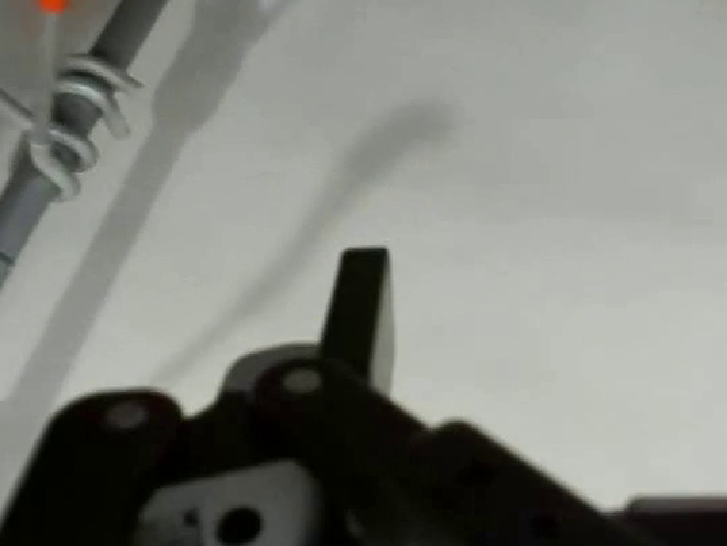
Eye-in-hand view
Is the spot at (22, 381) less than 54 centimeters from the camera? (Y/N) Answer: N.
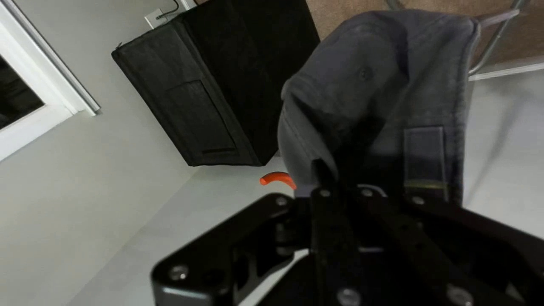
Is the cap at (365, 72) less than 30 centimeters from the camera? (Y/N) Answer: Y.
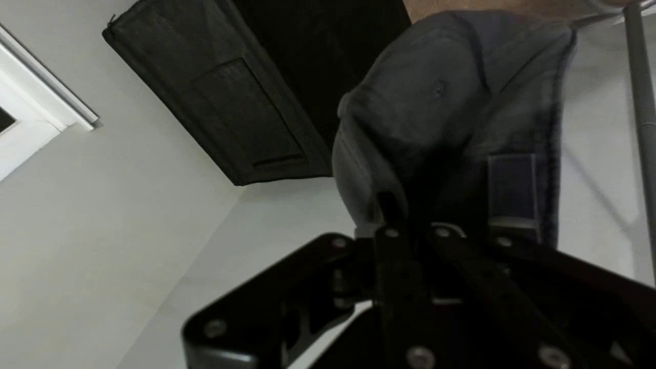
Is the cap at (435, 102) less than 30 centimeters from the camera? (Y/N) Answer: Y.
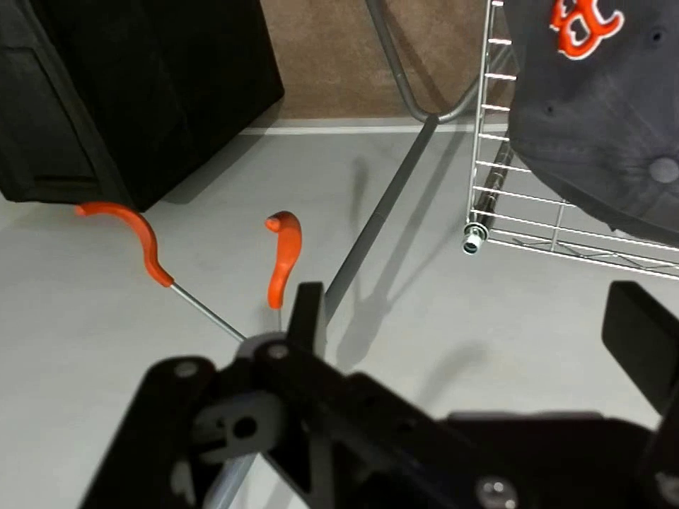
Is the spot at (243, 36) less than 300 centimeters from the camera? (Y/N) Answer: Y.
